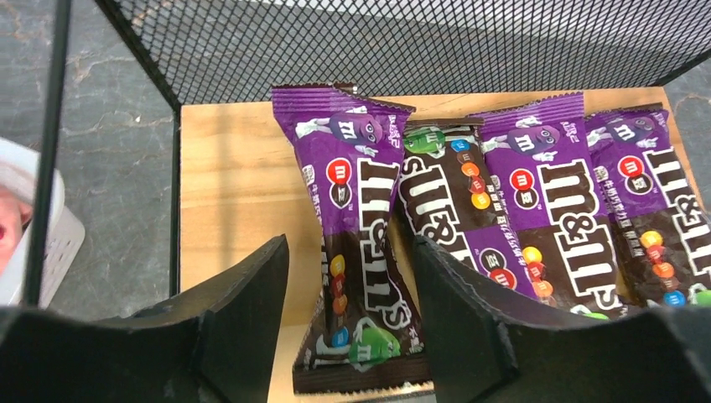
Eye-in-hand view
Q: Would the dark candy bag @ <453, 210> need to move right or left in this photo to end up aligned with the gripper?
[1] left
[2] right
A: [1]
Q: From the purple candy bag @ <534, 147>, in which camera directions and by how much does the dark candy bag @ <453, 210> lie? Left/right, up/down, forward/back please.
[1] 4.7 cm right, 3.2 cm up and 2.0 cm back
[2] 4.7 cm right, 3.2 cm down and 2.0 cm back
[3] 4.7 cm left, 3.2 cm down and 2.0 cm back
[4] 4.7 cm left, 3.2 cm up and 2.0 cm back
A: [3]
